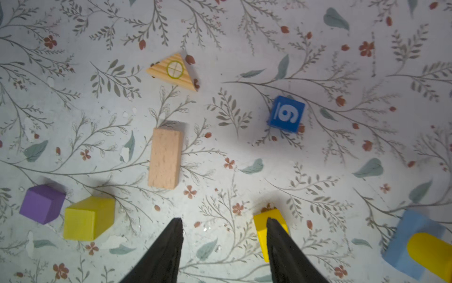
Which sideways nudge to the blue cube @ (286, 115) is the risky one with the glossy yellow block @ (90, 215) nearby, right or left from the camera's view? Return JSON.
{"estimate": "left"}
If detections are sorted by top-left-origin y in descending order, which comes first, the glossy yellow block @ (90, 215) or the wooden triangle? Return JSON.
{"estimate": "the glossy yellow block"}
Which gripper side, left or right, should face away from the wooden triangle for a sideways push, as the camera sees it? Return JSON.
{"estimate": "right"}
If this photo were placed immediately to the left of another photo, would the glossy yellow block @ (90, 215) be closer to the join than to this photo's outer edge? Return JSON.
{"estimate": "no"}
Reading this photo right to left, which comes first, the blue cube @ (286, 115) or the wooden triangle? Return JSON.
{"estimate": "the blue cube"}
